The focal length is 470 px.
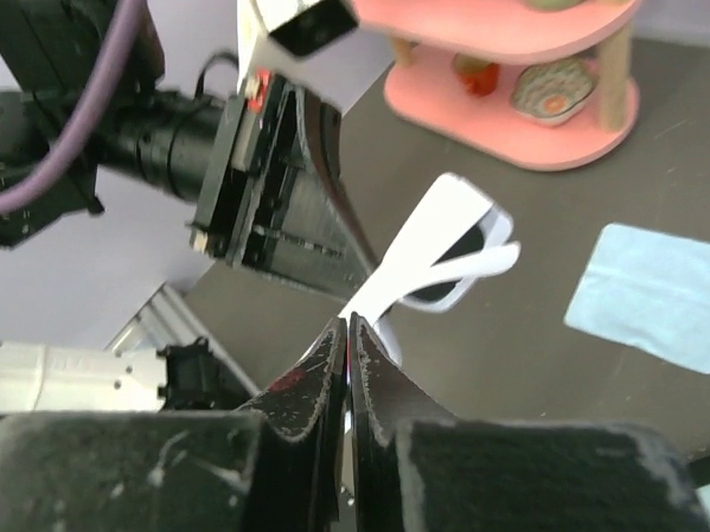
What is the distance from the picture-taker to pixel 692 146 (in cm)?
52.8

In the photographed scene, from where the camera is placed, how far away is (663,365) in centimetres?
43.6

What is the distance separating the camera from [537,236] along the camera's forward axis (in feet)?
1.827

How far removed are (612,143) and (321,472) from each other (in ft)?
2.011

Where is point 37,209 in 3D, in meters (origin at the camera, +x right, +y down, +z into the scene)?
(-0.182, -0.033, 0.265)

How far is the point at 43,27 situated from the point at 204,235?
12.0cm

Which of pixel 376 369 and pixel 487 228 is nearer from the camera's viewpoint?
pixel 376 369

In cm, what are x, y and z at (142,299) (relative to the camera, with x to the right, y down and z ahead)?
(-36.6, 5.7, 80.3)

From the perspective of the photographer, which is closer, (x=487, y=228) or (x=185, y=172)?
(x=487, y=228)

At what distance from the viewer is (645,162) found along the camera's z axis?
0.543 metres

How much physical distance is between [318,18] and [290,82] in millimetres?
37

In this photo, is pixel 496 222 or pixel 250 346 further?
pixel 250 346

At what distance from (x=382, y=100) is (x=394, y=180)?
19.2cm

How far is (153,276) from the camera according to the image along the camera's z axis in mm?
796

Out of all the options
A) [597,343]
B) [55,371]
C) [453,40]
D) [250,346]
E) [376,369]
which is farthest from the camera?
[250,346]

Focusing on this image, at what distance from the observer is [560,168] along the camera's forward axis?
572 mm

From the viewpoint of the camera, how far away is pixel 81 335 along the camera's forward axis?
75.8 cm

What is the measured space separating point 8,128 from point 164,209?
1.682 feet

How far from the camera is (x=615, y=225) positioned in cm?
52.1

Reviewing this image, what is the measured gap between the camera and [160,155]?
252 mm

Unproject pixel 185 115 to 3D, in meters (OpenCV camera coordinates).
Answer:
(-0.092, -0.082, 0.252)

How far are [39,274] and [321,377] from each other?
73.1cm

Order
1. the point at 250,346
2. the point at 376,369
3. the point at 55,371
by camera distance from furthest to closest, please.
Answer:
the point at 250,346, the point at 55,371, the point at 376,369
